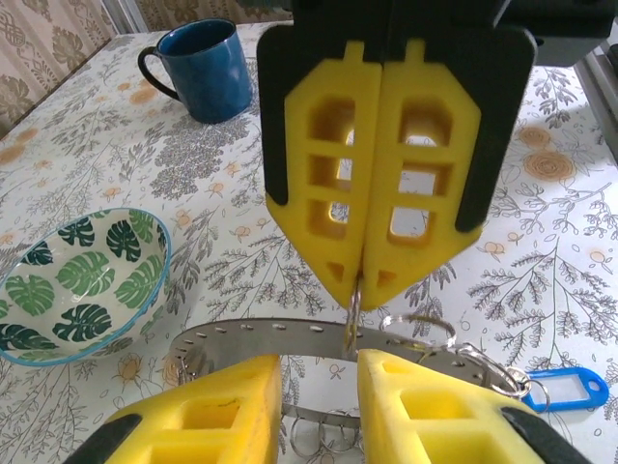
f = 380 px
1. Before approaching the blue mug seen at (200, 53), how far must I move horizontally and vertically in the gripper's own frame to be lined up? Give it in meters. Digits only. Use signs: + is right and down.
-0.115, -0.070
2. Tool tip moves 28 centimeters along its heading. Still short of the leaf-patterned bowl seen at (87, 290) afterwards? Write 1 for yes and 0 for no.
0
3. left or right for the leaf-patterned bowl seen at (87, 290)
left
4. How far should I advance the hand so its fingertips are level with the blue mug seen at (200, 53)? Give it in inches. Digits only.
13.6
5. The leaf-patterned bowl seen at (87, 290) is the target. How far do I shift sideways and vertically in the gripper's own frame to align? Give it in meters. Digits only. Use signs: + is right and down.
-0.180, 0.098
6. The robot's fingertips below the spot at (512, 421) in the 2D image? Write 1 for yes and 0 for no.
0
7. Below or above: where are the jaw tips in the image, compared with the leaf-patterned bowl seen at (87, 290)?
below
